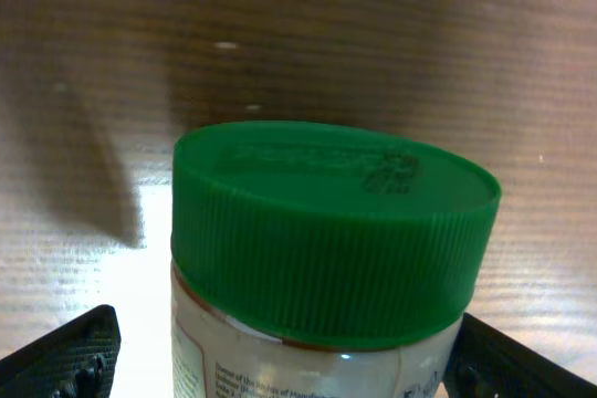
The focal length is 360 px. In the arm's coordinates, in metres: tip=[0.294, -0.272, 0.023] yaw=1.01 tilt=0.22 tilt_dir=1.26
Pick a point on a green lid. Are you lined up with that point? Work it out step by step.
Green lid: pixel (333, 216)
Where the gripper would land: (250, 261)
Error right in the image: about 0.006 m
Error up in the image: about 0.044 m
Image right, in the arm's axes = (cos(yaw), sin(yaw)) = (cos(1.01), sin(1.01)) = (0.532, 0.847)
Image up, in the arm's axes = (-sin(yaw), cos(yaw)) = (-0.847, 0.532)
Move = error right * image right + error up * image up = 0.006 * (0.532, 0.847) + 0.044 * (-0.847, 0.532) = (-0.034, 0.028) m
New position = tip + move = (0.294, -0.272) + (-0.034, 0.028) = (0.260, -0.244) m
Distance to move = sqrt((-0.034)^2 + 0.028^2) = 0.044 m
Lined up (within 0.02 m)? 0.044 >= 0.02, so no
